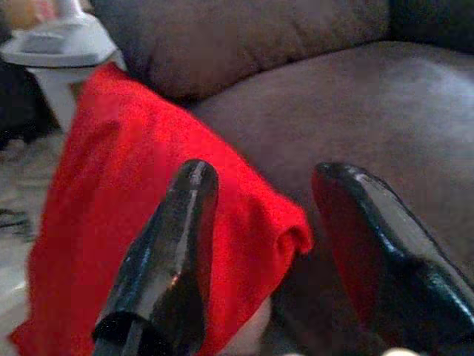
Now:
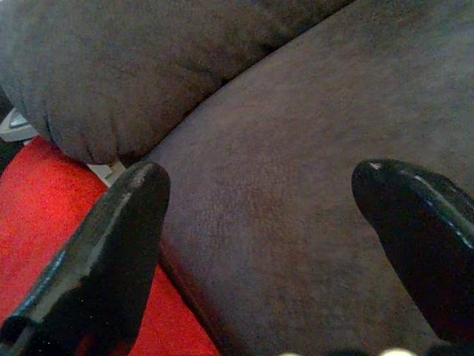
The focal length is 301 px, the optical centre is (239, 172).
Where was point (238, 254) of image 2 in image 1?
[282, 156]
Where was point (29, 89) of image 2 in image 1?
[147, 29]
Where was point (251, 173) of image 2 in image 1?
[289, 121]
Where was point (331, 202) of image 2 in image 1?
[336, 138]
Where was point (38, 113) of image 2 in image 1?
[148, 47]
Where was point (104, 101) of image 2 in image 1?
[196, 55]
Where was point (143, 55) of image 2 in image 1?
[225, 35]
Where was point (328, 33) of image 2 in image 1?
[329, 62]
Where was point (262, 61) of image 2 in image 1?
[287, 66]
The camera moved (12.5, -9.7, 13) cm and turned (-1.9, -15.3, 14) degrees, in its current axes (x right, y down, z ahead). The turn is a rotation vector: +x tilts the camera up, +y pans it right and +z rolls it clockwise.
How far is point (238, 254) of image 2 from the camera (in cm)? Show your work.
Match in image 1: (282, 156)
Lens distortion: small
Without the rotation = (282, 156) rotated by (1.9, 15.3, -14) degrees = (362, 123)
Shift in y = 123 - 254 = -131 px
Pixels from centre = 123 - 172 = -49 px
Depth = (focal length × move down - pixels from centre × move ahead) / shift = (301 × (-9.7) - (-49) × 13) / (-131) = (-2919.7 - (-637)) / (-131) = -2282.7 / (-131) = 17.4 cm
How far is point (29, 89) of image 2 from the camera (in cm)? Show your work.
Match in image 1: (147, 29)
Lens distortion: small
Without the rotation = (147, 29) rotated by (1.9, 15.3, -14) degrees = (197, 41)
Shift in x = 197 - 29 = 168 px
Pixels from centre = 197 - 239 = -42 px
Depth = (focal length × move right - pixels from centre × move ahead) / shift = (301 × 12.5 - (-42) × 13) / 168 = (3762.5 - (-546)) / 168 = 4308.5 / 168 = 25.6 cm
